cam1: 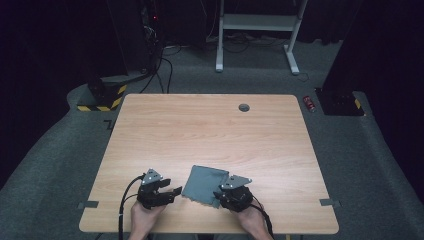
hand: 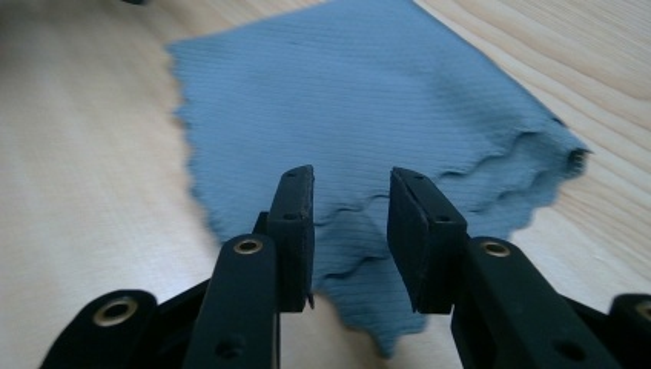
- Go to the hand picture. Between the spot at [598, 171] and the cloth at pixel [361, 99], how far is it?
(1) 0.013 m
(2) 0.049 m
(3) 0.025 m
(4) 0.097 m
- (4) 0.097 m
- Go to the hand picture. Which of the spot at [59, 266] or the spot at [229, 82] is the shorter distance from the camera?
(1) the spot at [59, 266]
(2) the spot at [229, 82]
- (1) the spot at [59, 266]
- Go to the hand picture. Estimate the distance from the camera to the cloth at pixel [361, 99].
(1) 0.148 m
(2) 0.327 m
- (1) 0.148 m
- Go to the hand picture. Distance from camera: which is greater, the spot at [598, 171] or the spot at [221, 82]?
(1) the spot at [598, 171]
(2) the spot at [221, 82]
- (2) the spot at [221, 82]
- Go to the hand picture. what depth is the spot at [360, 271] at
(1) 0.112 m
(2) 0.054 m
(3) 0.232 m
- (1) 0.112 m
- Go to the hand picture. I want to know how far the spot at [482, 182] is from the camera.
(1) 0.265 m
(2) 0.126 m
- (2) 0.126 m
